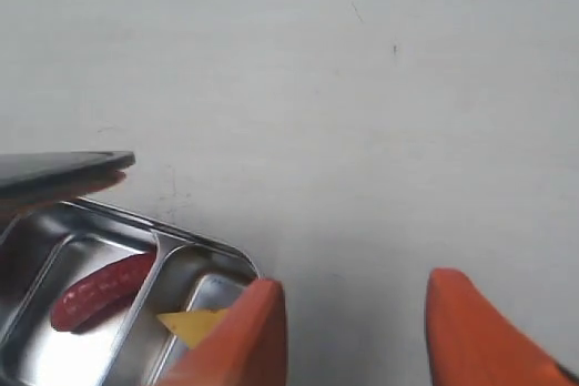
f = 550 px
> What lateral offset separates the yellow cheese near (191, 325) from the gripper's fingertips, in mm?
left: 121
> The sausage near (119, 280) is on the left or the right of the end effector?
left
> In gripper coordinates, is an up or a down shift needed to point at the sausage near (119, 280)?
down
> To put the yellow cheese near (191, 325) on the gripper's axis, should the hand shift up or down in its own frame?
down
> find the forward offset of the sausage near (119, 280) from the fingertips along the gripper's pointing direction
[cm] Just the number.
26.6
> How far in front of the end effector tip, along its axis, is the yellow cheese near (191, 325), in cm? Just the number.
24.6
